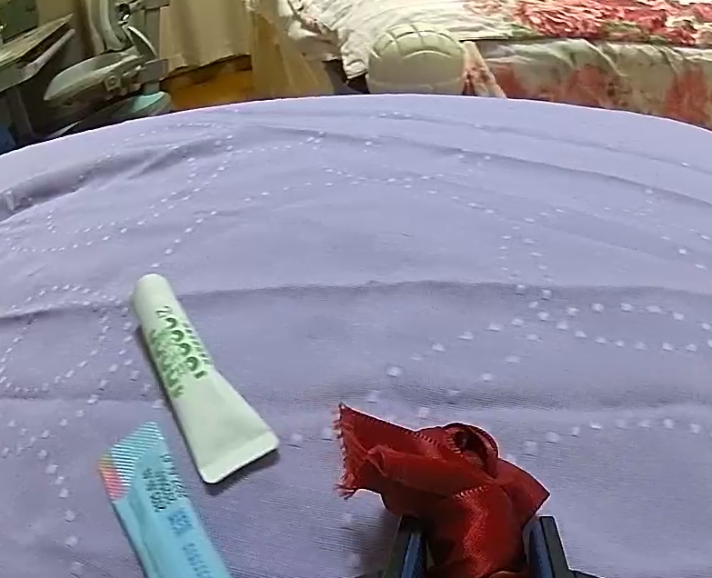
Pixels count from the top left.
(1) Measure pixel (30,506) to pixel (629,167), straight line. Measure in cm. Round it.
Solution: 29
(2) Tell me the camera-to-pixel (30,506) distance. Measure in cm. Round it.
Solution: 15
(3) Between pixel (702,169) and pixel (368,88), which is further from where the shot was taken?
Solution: pixel (368,88)
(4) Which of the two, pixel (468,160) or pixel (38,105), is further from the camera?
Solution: pixel (38,105)
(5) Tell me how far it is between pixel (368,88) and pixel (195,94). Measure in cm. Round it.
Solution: 232
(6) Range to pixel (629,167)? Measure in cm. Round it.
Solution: 26
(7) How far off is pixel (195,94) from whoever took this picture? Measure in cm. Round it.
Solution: 256
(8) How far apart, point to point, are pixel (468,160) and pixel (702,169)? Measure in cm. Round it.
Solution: 13
